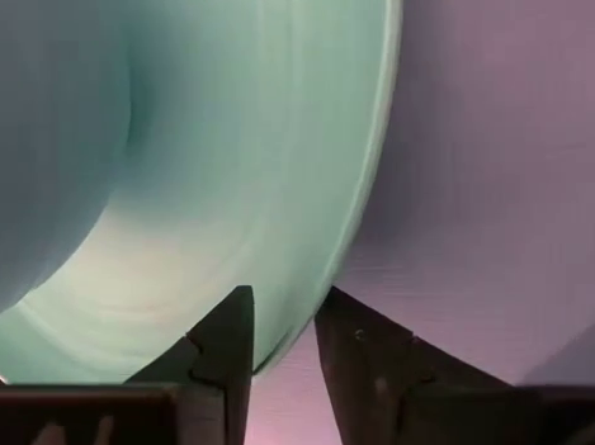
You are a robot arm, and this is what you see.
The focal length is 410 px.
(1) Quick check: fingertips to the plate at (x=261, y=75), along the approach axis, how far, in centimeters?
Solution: 2.6
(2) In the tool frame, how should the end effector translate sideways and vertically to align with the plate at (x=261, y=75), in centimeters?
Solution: left: 0.5 and up: 5.6
